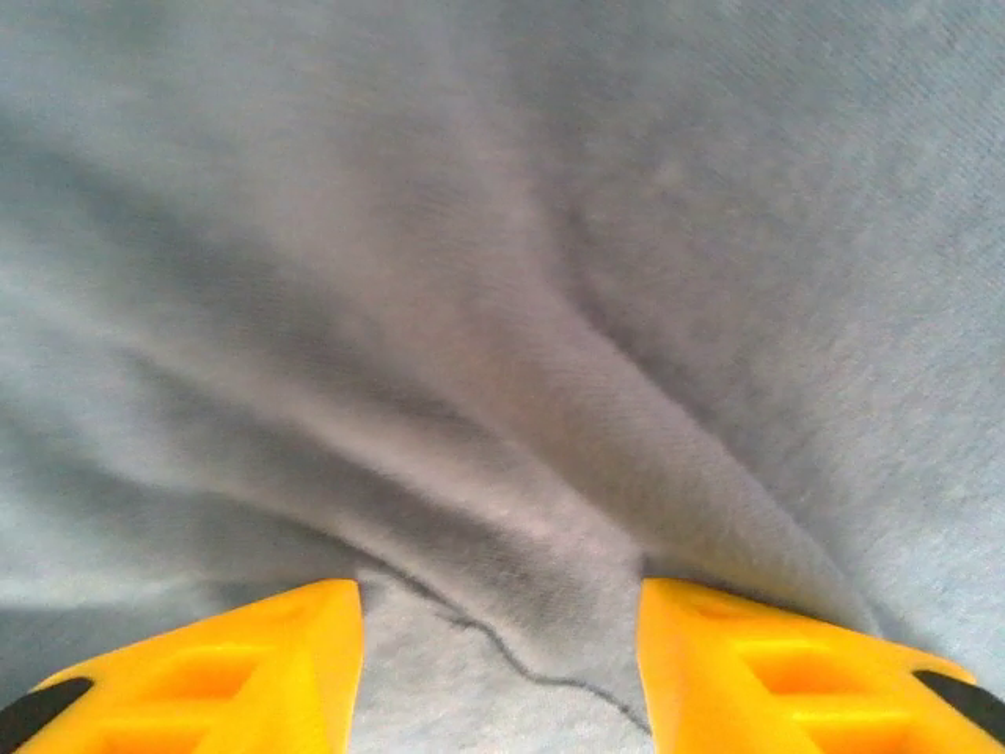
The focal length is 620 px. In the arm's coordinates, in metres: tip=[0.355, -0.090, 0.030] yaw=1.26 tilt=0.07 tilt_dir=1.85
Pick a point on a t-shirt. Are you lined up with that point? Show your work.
T-shirt: at (503, 314)
Spot straight below the gripper: (495, 574)
Gap right in the image ≈ 0.000 m
Gap up in the image ≈ 0.044 m
Image right, in the arm's axes = (cos(yaw), sin(yaw)) = (cos(1.26), sin(1.26)) = (0.306, 0.952)
Image up, in the arm's axes = (-sin(yaw), cos(yaw)) = (-0.952, 0.306)
Move = gap right · image right + gap up · image up = 0.000 · (0.306, 0.952) + 0.044 · (-0.952, 0.306) = (-0.042, 0.013) m
New position = tip + move = (0.355, -0.090) + (-0.042, 0.013) = (0.313, -0.077) m
Length of the move = √((-0.042)² + 0.013²) = 0.044 m
Lined up (within 0.02 m)? 0.044 ≥ 0.02, so no
